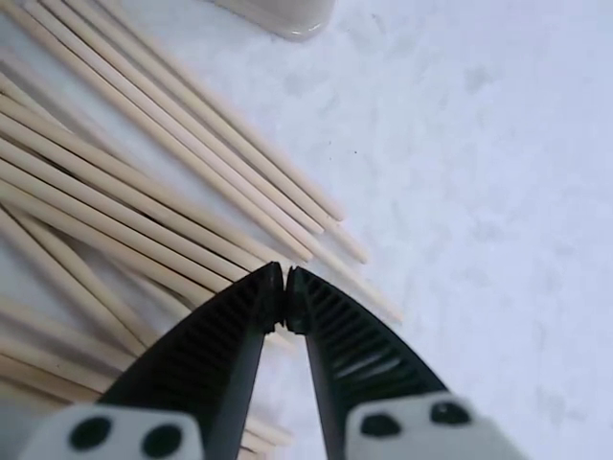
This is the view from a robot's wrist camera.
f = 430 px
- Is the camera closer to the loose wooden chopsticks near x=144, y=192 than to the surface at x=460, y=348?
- yep
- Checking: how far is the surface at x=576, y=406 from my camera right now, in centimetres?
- 19 cm from the camera.
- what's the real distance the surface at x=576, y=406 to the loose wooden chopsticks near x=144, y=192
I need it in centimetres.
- About 21 cm apart.
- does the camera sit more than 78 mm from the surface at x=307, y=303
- yep
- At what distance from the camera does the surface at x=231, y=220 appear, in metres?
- It's 0.17 m away.
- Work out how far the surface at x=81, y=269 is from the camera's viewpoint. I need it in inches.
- Estimated at 6 in.
